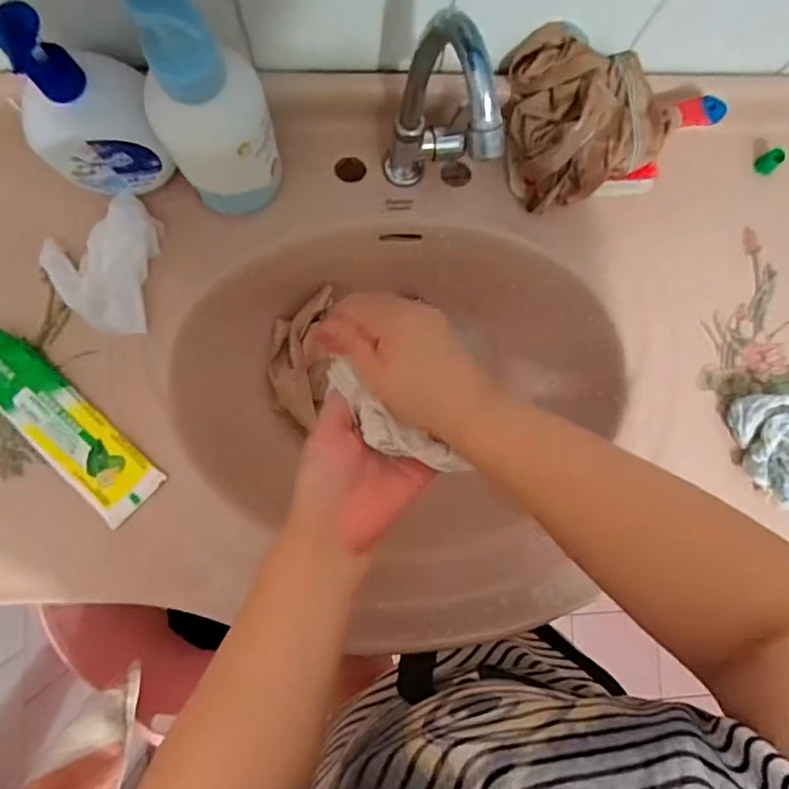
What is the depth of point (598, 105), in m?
0.43
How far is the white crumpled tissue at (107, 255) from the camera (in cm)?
46.6
